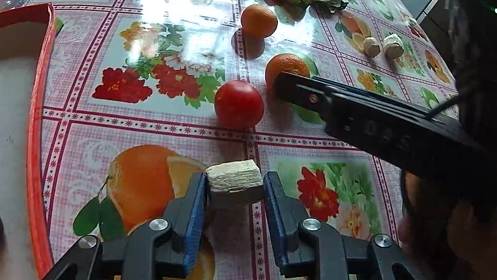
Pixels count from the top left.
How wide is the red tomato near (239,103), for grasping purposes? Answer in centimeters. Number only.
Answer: 3.2
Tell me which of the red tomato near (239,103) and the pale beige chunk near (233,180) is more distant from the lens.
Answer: red tomato
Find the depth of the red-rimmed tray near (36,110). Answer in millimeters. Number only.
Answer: 100
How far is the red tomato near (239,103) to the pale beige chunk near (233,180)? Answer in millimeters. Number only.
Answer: 50
